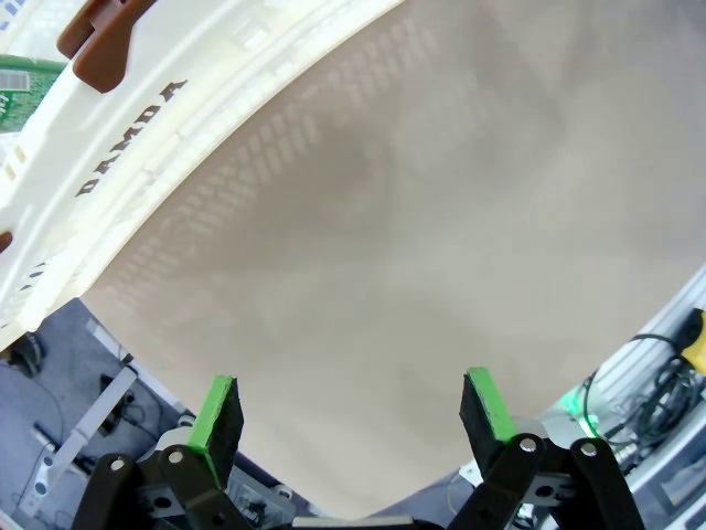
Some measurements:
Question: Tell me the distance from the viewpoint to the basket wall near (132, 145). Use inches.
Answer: Estimated at 6.5 in.

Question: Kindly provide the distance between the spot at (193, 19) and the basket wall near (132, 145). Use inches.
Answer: About 3.7 in apart.

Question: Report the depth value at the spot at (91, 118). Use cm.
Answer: 9.7 cm, roughly.

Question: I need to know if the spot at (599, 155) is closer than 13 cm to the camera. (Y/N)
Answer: N

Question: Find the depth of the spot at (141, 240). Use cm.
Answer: 29.5 cm.

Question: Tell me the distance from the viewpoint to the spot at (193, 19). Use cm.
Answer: That's 9.3 cm.

